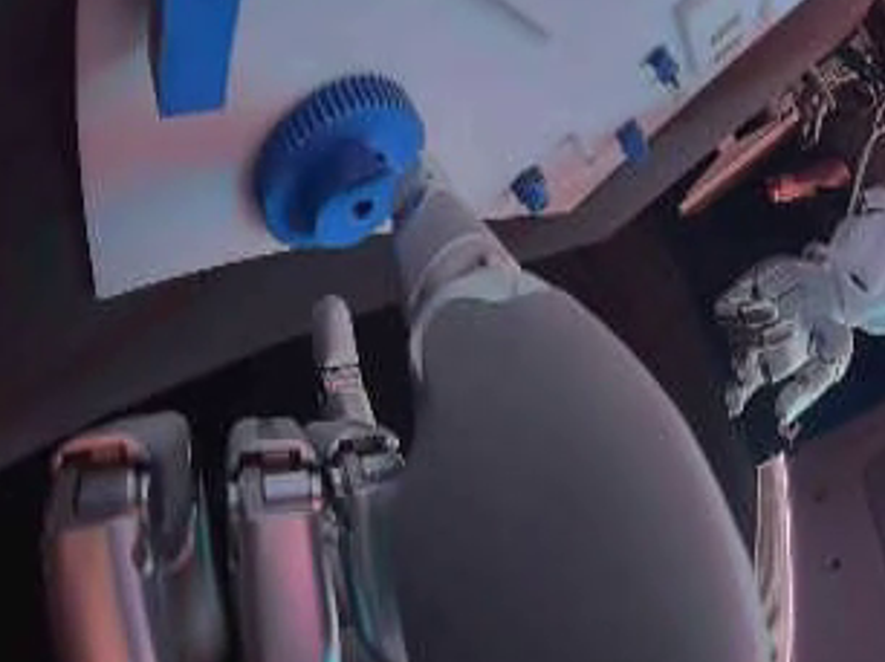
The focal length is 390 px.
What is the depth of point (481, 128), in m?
0.166
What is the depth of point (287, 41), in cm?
7.9
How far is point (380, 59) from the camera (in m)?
0.101
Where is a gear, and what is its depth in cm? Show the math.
Pixel: (342, 160)
Edges: (271, 234), (406, 99)
Size in pixels = √((406 − 271)² + (234 − 99)²) = 191 px
Physical size ≈ 5.7 cm
Distance from the camera = focal length × physical size / size in pixels = 390 × 5.7 / 191 = 11.6 cm
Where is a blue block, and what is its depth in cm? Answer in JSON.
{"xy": [195, 10], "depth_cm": 4.2}
